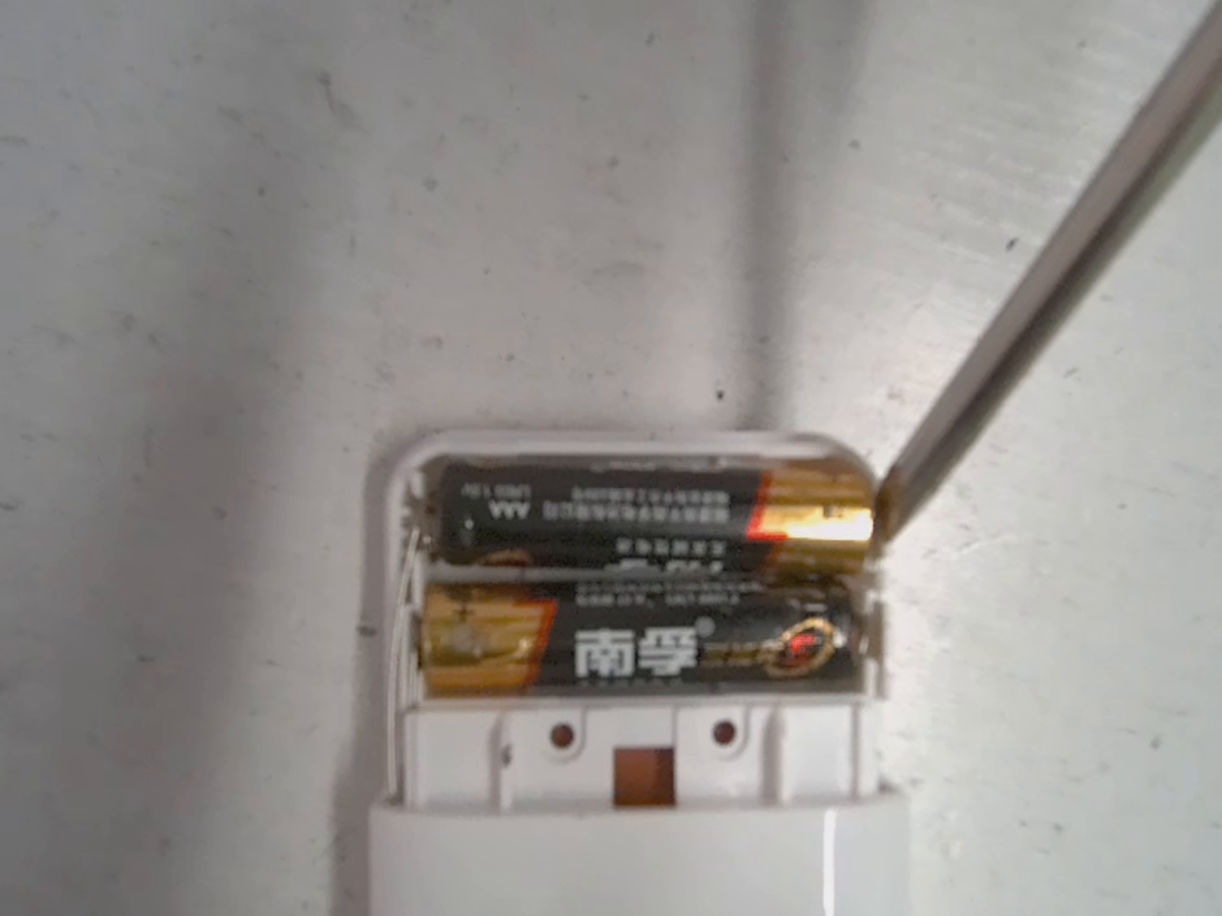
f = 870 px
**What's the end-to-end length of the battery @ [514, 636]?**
about 4.2cm

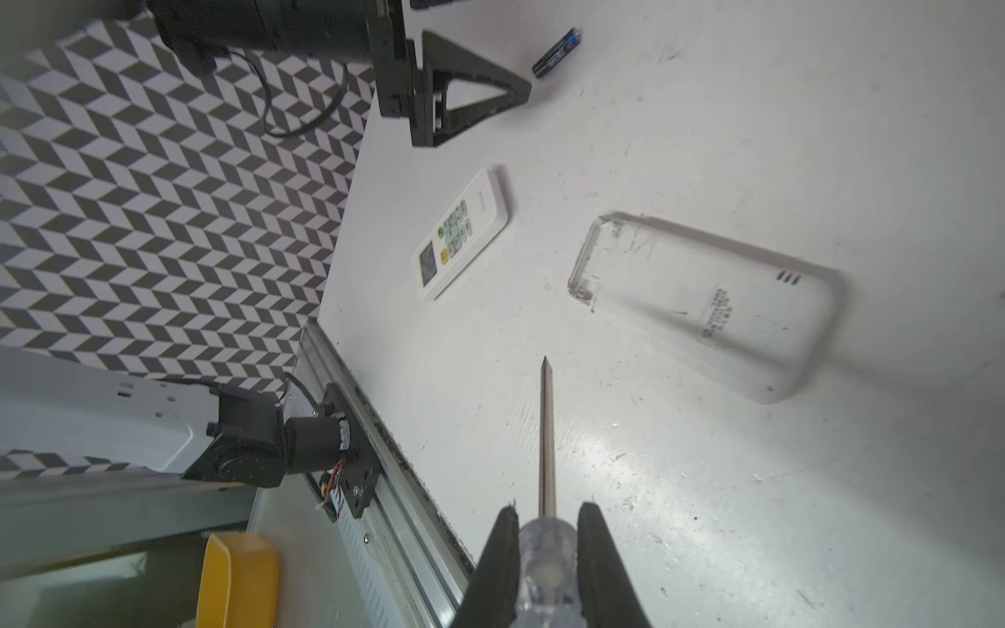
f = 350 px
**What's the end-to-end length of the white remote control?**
about 12.3cm

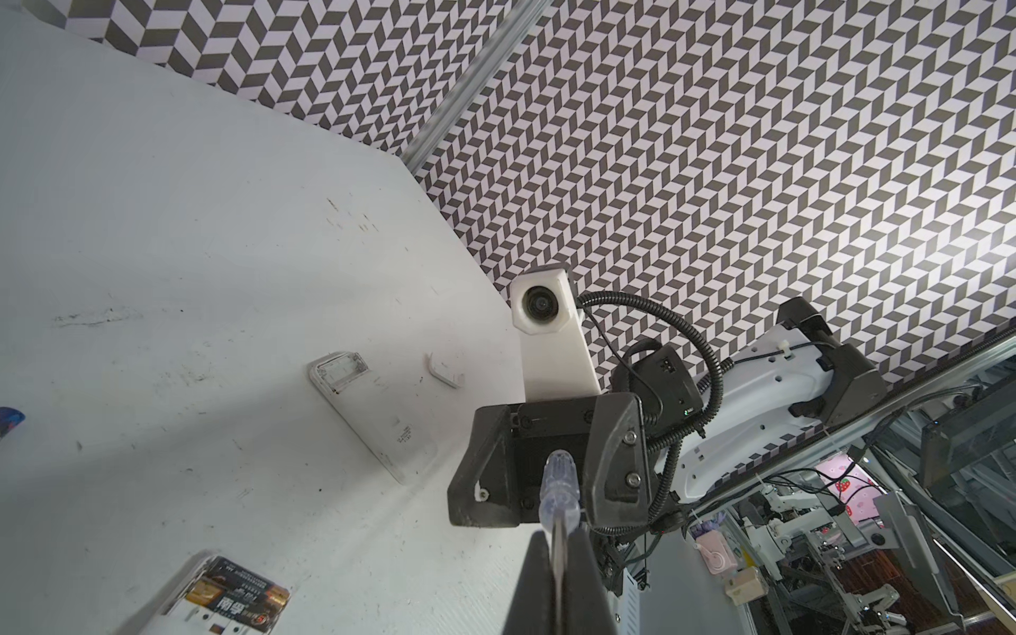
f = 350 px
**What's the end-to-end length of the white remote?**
about 13.9cm

